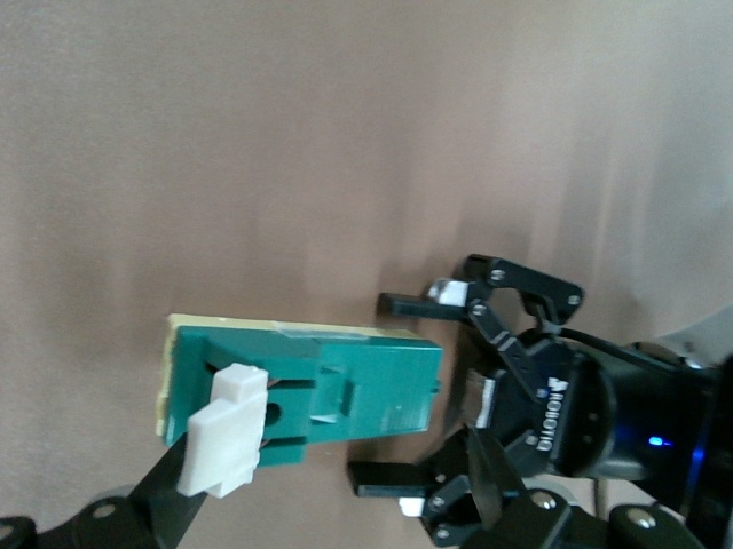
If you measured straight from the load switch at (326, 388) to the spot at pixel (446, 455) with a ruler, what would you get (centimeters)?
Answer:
~10.2 centimetres
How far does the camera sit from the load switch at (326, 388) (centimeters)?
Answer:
~17.8 centimetres
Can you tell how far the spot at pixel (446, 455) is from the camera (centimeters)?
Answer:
~24.2 centimetres
